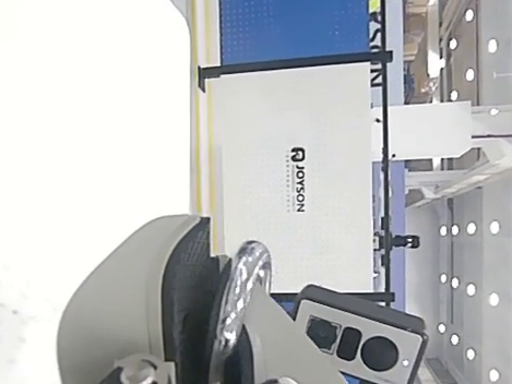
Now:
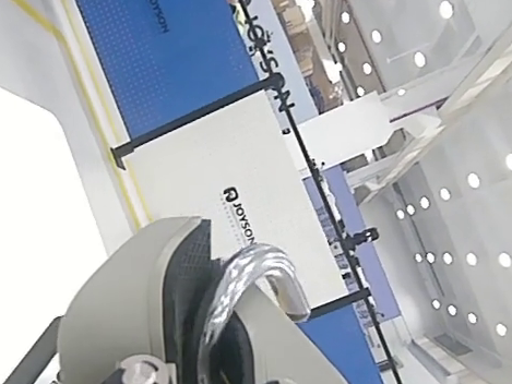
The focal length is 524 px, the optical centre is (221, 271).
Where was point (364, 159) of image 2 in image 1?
[429, 164]
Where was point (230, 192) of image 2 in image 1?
[298, 152]
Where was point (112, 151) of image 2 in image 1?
[200, 70]
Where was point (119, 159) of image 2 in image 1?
[203, 80]
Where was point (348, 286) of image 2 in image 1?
[375, 284]
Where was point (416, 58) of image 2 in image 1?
out of view
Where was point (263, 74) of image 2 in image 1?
[375, 47]
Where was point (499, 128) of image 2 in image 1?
out of view
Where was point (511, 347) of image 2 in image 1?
out of view
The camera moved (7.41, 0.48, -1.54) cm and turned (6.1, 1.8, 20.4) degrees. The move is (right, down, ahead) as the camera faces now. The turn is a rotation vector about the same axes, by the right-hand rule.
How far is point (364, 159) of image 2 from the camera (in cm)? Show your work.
Same point in image 1: (429, 164)
Lens distortion: small
Corrected for the turn = (429, 164) rotated by (-6.1, -1.8, -20.4) degrees = (367, 160)
Shift in x = 367 − 364 = 3 px, too small to triangulate
Depth by eye ≈ 668.2 cm
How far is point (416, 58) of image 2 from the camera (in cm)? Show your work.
Same point in image 1: out of view, so can't triangulate
Depth by eye ≈ 594.8 cm
